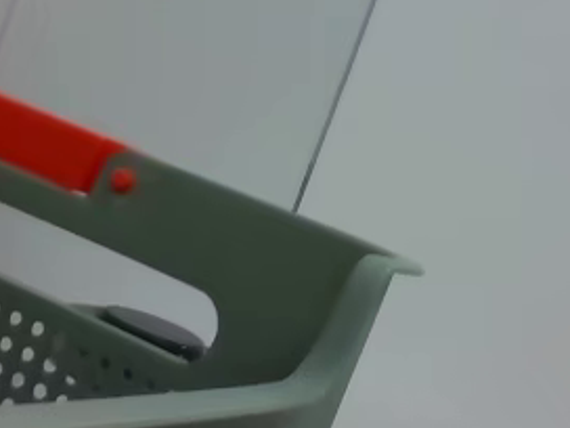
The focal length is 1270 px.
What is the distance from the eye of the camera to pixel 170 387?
1.403 ft

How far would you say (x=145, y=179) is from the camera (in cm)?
44.4

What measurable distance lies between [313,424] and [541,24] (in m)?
0.580

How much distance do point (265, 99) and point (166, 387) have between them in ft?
1.712

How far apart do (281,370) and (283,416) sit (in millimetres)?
95

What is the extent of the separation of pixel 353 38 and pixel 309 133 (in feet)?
0.247

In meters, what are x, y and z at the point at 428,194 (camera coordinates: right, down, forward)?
(0.099, -0.014, 0.889)

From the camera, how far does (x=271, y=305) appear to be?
1.368 ft

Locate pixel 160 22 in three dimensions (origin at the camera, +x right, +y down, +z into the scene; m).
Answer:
(-0.086, -0.132, 0.875)

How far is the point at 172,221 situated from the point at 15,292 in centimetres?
6.7

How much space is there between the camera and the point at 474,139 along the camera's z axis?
0.881 meters

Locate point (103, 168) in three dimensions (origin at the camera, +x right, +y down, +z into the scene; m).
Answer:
(-0.064, -0.016, 0.451)

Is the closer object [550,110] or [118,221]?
[118,221]

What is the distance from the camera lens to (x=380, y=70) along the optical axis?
0.910 meters

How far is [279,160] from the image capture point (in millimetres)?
934

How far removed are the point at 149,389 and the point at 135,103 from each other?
47.6cm

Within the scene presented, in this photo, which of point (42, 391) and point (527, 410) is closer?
point (42, 391)

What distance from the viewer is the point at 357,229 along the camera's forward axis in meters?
0.907

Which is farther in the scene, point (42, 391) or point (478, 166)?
point (478, 166)

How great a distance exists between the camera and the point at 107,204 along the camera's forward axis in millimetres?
447

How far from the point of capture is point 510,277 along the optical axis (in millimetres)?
864
